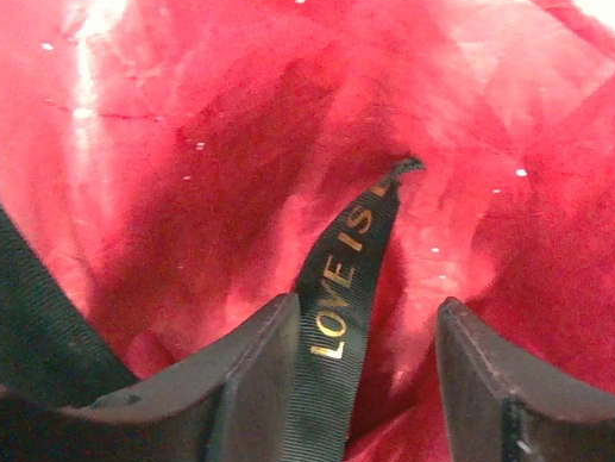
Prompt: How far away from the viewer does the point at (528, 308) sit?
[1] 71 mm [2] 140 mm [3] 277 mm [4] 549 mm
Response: [2]

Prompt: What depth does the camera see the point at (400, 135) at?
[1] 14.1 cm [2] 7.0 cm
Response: [1]

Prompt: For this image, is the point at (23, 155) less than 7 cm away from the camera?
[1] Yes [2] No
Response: [2]

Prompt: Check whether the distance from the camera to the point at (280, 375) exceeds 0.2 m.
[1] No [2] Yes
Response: [1]

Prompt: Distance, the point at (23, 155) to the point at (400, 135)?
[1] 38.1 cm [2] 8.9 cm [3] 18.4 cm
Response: [2]

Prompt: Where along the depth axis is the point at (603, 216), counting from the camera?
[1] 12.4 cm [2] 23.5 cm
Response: [1]

